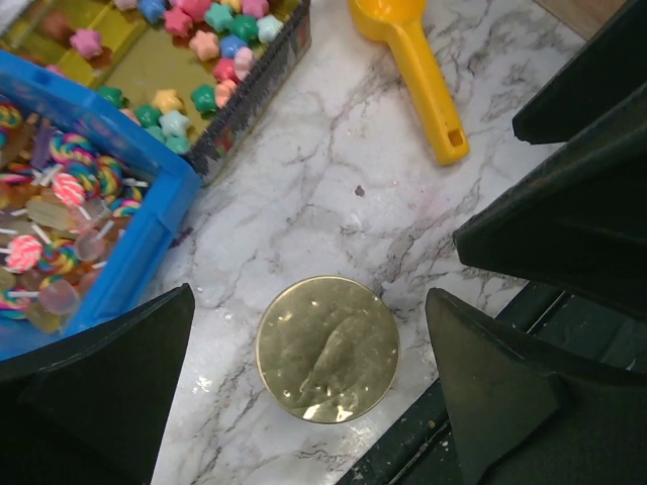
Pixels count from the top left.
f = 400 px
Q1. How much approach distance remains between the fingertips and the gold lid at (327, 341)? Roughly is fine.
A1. 23 millimetres

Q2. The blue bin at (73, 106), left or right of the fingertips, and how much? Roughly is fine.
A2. Left by 131 millimetres

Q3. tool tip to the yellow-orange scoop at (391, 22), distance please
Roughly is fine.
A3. 248 millimetres

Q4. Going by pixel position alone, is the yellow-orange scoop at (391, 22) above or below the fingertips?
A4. Above

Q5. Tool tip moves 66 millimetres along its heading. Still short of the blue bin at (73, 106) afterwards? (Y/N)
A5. Y

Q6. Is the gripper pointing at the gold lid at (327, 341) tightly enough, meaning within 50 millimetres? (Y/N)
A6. N

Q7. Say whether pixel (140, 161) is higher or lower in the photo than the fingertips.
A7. Higher

